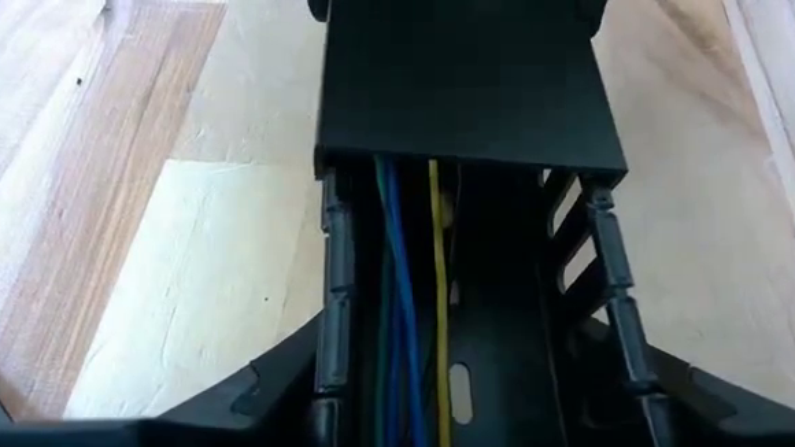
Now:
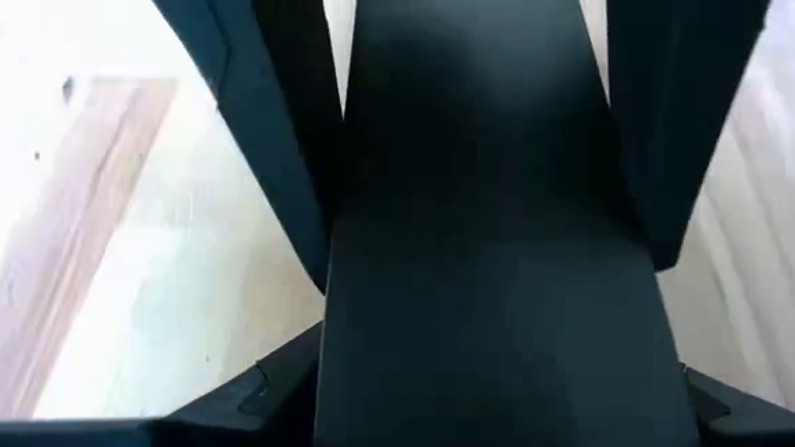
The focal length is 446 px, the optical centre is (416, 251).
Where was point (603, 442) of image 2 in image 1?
on the gripper
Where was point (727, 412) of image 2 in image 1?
on the gripper
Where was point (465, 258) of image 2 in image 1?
moved
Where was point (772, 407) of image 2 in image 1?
on the gripper
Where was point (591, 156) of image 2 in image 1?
moved
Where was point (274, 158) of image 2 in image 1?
moved
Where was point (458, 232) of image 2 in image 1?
moved
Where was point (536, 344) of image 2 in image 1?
moved
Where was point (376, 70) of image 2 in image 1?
moved
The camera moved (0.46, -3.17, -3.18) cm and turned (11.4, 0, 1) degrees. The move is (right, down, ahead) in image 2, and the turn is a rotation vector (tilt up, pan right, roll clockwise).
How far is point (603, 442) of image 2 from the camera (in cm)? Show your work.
In image 1: it moves with the camera, so can't triangulate
Depth ≈ 6.0 cm
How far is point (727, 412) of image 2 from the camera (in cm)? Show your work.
In image 1: it moves with the camera, so can't triangulate
Depth ≈ 6.0 cm
